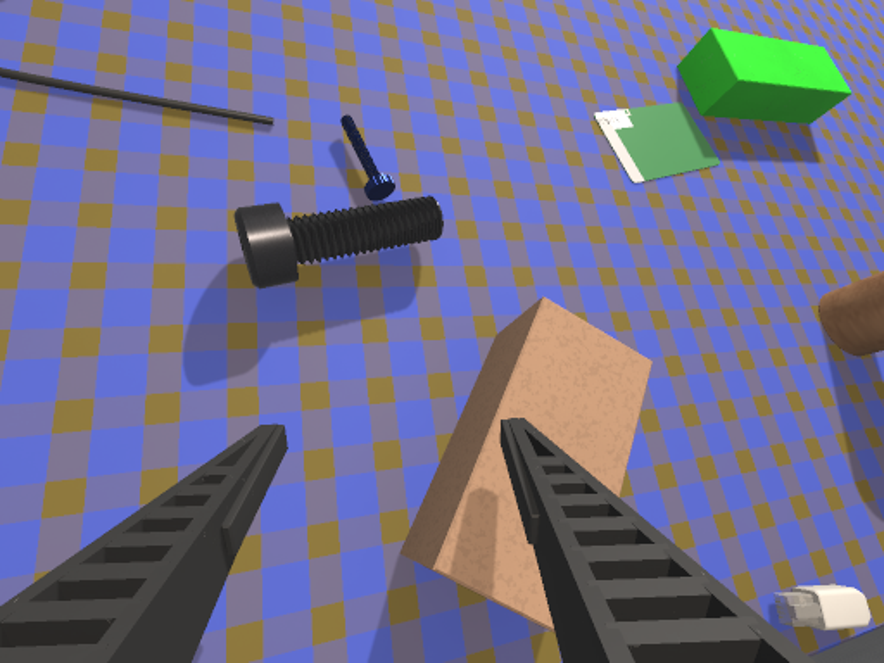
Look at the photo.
> Relative to the TCP, is the card off to the right?
Yes.
> how far left or right do the fingers have to go to be in line with the box at (563, 403)
Reply in plain English.
For the box at (563, 403): 2.2 inches to the right.
> Fingers closer to the block at (760, 78) or the bolt at (328, 235)? Reply in plain English.
The bolt — that one's closer.
> How far must I push the gripper forward so the fingertips line up with the plug? Reply in plain English.
Approx. 0.9 inches.
> What left-right and up-down translation of the end effector aligns it with the plug, leaving depth alone? Reply in plain English.
That's 7.2 inches to the right and 4.2 inches down.
> If we only count the gripper's forward direction, how far is the box at (563, 403) from the fingertips? Reply in plain English.
About 0.8 inches along the axis.
> Tell me whether the bolt at (377, 182) sits left of the fingers.
Yes.
> How far does the TCP still need to travel forward to reach the level of the card? Reply in plain English.
That'd be 7.9 inches.
